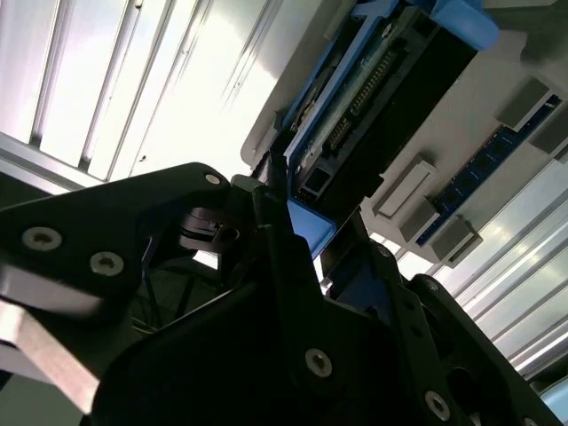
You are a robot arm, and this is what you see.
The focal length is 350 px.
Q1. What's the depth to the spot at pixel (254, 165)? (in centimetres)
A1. 27.1 cm.

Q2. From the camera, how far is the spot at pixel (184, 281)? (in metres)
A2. 1.346 m.

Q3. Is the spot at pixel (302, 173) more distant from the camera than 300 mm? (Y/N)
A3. N.

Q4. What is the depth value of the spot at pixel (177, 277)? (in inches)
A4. 52.6 in.

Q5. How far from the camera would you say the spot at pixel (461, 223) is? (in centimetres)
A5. 28.9 cm.

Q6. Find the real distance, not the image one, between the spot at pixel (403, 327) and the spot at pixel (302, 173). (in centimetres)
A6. 6.4 cm.

